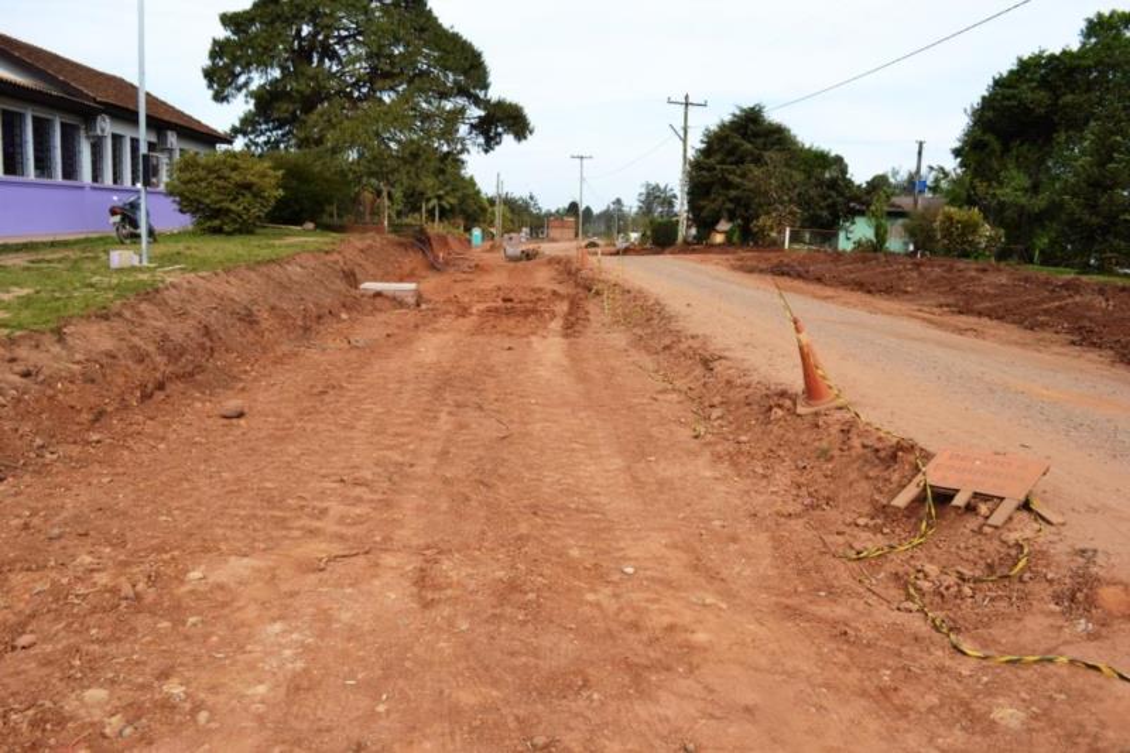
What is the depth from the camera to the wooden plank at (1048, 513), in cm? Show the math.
Opposite edges: (1030, 503), (1063, 525)
Physical size parallel to the image plane ≈ 25.2 cm
Size in pixels = √((1063 - 1030)² + (525 - 503)²) = 40 px
Focal length ≈ 900 px
Depth = focal length · physical size / size in pixels = 900 · 25.2 / 40 = 567.0 cm
